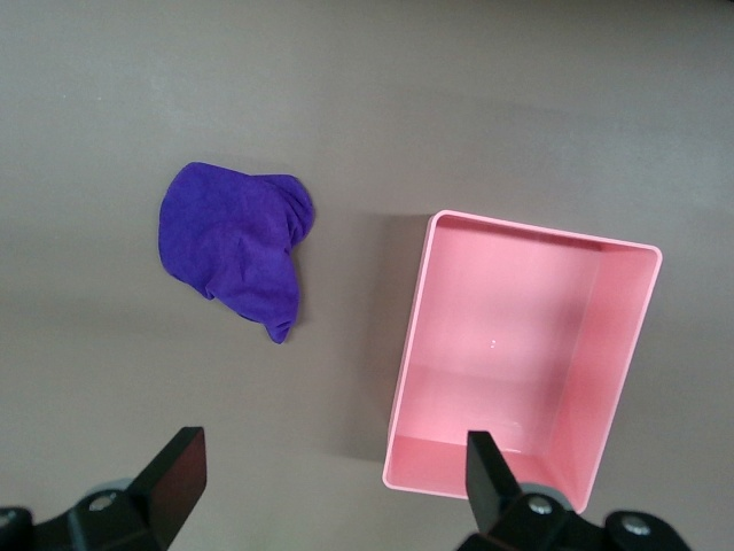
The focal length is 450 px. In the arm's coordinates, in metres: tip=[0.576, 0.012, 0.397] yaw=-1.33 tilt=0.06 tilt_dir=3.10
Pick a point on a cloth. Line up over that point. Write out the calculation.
Cloth: pixel (234, 243)
Where the gripper would land: (363, 269)
Gap right in the image ≈ -0.152 m
Gap up in the image ≈ 0.036 m
Image right, in the arm's axes = (cos(yaw), sin(yaw)) = (cos(-1.33), sin(-1.33)) = (0.238, -0.971)
Image up, in the arm's axes = (-sin(yaw), cos(yaw)) = (0.971, 0.238)
Move = gap right × image right + gap up × image up = -0.152 × (0.238, -0.971) + 0.036 × (0.971, 0.238) = (-0.001, 0.156) m
Goal = tip + move = (0.576, 0.012) + (-0.001, 0.156) = (0.575, 0.168) m
Length of the move = √((-0.001)² + 0.156²) = 0.156 m
Lined up already (within 0.02 m)? 0.156 ≥ 0.02, so no
